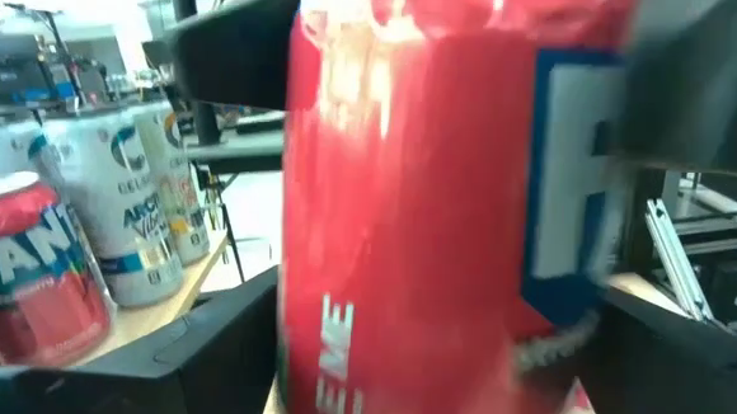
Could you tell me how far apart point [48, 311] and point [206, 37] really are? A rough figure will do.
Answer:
28 cm
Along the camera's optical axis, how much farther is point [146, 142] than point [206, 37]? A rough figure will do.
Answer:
26 cm
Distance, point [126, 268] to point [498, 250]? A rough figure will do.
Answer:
34 cm
